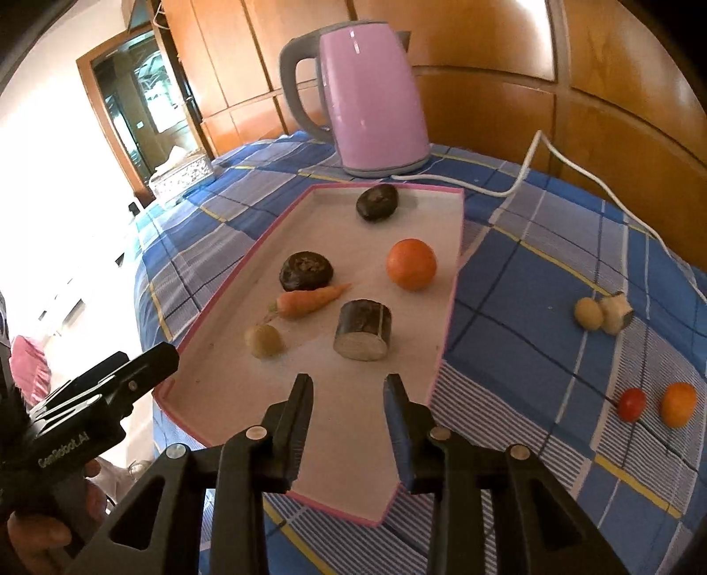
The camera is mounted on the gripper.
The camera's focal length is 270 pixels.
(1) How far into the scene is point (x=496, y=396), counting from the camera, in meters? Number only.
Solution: 0.153
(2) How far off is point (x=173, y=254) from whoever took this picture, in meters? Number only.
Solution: 0.370
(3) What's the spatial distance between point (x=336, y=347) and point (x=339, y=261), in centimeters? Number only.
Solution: 10.7
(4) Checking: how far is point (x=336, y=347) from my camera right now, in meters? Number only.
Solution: 0.175
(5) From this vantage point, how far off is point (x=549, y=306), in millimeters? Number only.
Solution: 183
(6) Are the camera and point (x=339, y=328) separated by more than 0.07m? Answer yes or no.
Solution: Yes.
